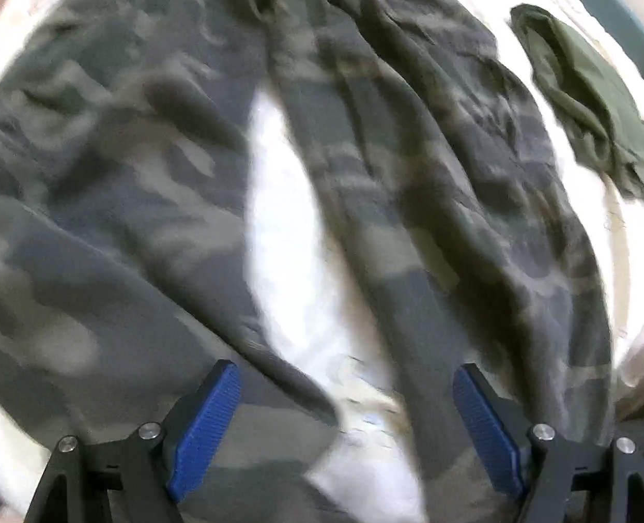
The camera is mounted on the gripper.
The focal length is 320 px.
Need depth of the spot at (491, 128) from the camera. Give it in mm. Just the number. 234
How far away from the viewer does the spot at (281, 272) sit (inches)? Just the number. 7.2
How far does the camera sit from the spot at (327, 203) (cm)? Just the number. 19.4
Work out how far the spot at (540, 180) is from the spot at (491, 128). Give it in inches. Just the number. 2.4
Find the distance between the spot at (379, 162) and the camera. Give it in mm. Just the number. 207
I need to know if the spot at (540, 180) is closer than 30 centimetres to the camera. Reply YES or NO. YES
